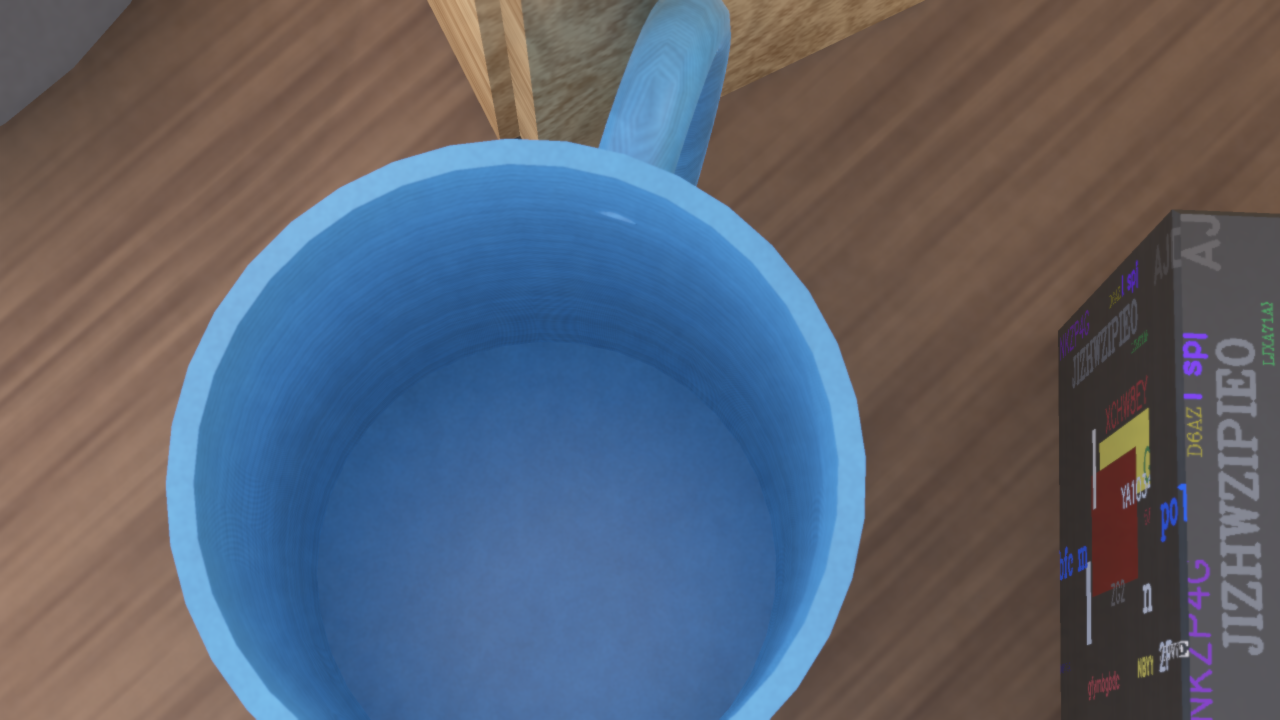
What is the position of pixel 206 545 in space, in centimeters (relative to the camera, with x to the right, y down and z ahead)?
(-4.8, 2.1, 21.7)

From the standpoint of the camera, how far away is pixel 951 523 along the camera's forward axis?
0.31 m

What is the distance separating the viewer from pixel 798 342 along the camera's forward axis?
0.732 feet

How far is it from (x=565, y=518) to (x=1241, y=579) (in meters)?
0.11

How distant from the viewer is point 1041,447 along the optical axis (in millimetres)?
311

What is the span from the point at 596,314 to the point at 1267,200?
115mm

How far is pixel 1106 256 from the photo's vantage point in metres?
0.32

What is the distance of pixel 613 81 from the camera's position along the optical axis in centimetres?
29.1

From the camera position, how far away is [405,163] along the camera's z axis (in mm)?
223

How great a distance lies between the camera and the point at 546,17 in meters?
0.26

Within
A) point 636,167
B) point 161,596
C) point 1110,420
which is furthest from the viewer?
point 161,596

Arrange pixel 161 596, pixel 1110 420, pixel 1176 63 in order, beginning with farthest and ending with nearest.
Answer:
pixel 1176 63 → pixel 161 596 → pixel 1110 420

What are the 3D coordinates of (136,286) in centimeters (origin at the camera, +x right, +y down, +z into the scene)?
(-8.1, -1.2, 31.5)

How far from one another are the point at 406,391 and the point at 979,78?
0.11 metres

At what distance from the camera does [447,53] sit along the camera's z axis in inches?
12.78

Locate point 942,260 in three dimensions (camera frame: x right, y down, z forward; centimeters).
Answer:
(4.9, -1.6, 31.8)

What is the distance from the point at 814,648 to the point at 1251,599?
0.202ft

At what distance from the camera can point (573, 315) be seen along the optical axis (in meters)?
0.29

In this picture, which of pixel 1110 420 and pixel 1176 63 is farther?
pixel 1176 63

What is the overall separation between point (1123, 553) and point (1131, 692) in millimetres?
19

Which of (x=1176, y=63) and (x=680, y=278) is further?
(x=1176, y=63)

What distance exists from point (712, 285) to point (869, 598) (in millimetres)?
82
